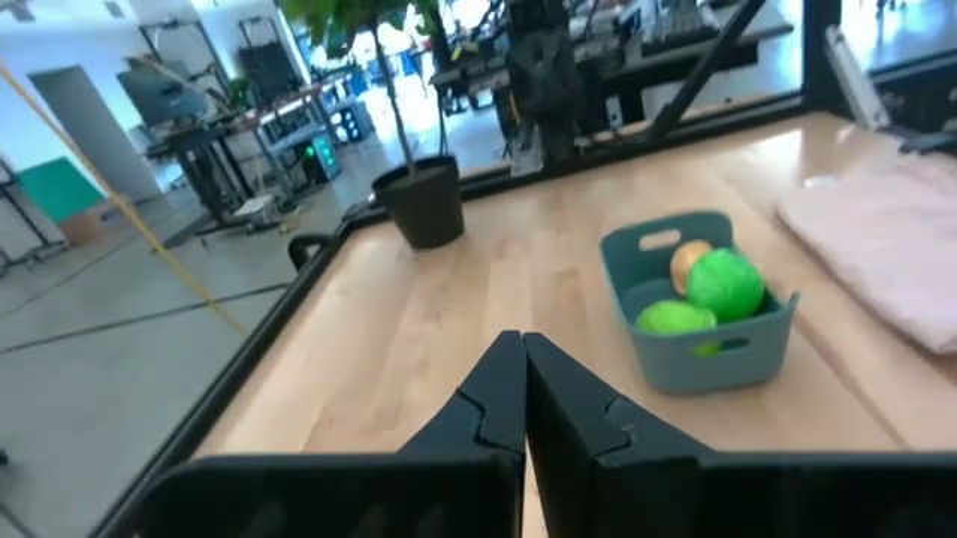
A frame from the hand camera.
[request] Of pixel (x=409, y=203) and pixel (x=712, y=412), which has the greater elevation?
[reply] Pixel (x=409, y=203) is higher.
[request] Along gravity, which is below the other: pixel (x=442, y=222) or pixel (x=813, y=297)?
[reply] It's pixel (x=813, y=297).
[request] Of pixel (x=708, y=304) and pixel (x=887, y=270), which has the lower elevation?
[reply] It's pixel (x=887, y=270).
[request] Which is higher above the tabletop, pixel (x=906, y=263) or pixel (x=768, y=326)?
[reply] Pixel (x=768, y=326) is higher.
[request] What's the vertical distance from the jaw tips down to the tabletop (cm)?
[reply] The tips are 18.7 centimetres up.
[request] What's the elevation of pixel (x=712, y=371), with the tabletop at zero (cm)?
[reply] Its height is 2.1 centimetres.
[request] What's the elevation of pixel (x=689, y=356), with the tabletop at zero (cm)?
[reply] Its height is 3.7 centimetres.
